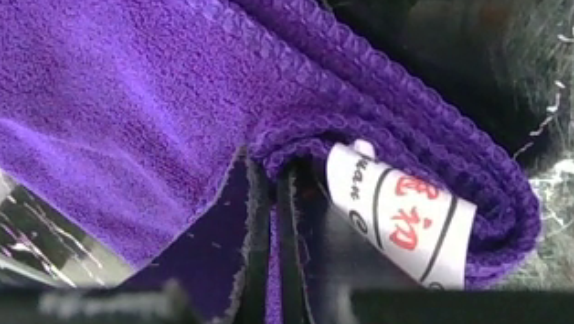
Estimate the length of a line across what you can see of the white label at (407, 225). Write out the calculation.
Physical size ~ 2.3 cm
Edges: (329, 188), (465, 252)
Size in the image = sqrt((465 - 329)**2 + (252 - 188)**2) = 150 px
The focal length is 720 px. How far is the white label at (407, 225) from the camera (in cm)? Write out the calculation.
Depth = focal length * physical size / size in the image = 720 * 2.3 / 150 = 11.0 cm
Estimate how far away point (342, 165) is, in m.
0.118
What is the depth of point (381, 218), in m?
0.111
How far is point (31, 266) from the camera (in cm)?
36.8
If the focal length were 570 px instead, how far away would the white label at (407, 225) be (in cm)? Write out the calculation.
Depth = focal length * physical size / size in the image = 570 * 2.3 / 150 = 8.7 cm
